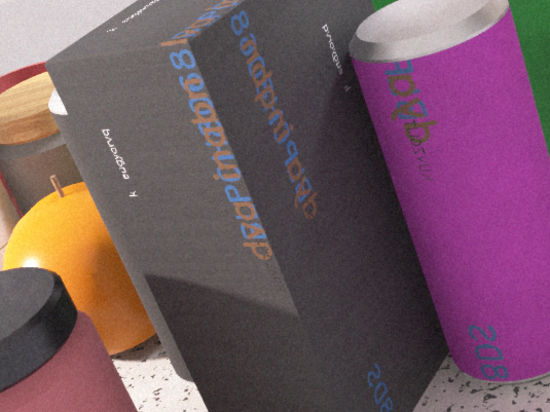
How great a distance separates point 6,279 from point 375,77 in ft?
0.448

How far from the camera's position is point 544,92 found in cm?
47.3

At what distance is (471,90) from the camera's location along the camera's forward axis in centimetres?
33.1

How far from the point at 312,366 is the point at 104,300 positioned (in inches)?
5.70

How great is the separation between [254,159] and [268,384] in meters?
0.084

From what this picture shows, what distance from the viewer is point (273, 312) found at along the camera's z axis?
34.0cm

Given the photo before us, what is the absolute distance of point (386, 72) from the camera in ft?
1.097

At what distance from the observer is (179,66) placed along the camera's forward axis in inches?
11.99

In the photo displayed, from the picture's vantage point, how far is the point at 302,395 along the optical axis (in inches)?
13.98

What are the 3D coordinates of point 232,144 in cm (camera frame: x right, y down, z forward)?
(-1.2, -1.8, 31.2)

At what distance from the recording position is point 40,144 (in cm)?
52.6

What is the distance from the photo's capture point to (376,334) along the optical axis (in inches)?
14.63

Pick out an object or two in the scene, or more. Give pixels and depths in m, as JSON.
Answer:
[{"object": "can", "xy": [475, 180], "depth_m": 0.343}, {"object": "jar", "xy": [17, 379], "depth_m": 0.326}]

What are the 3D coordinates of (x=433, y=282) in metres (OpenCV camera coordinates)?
(0.055, 0.026, 0.376)
